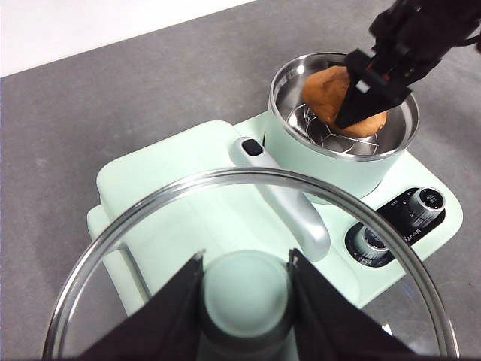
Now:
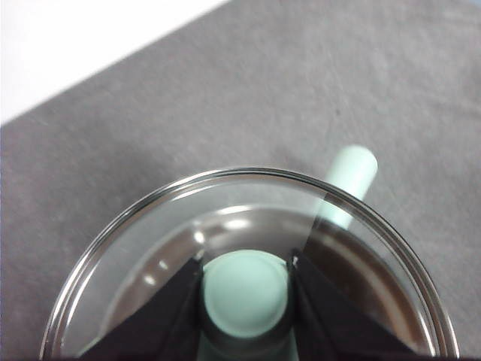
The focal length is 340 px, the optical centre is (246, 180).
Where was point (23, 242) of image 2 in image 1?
[181, 90]
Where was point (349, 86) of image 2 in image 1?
hidden
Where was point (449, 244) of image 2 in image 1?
[446, 143]
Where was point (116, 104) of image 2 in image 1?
[239, 29]
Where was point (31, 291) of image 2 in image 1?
[186, 113]
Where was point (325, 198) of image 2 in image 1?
moved
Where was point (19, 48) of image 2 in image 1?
out of view
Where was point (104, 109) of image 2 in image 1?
[231, 31]
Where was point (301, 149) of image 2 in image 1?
hidden
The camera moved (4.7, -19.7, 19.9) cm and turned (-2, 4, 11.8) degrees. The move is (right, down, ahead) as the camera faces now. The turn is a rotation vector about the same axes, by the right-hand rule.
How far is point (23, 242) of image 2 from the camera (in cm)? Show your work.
Match in image 1: (181, 90)
Lens distortion: small
Corrected for the turn = (181, 90) rotated by (2, -4, -11.8) degrees = (137, 94)
Shift in y = 94 - 242 = -148 px
Pixels from centre = 94 - 180 = -86 px
Depth = (focal length * move down - pixels from centre * move ahead) / shift = (340 * (-19.7) - (-86) * 19.9) / (-148) = (-6698 - (-1711.4)) / (-148) = -4986.6 / (-148) = 33.7 cm
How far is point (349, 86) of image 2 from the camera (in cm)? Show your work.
Match in image 1: hidden, so can't triangulate
Depth by eye ~ 45.8 cm
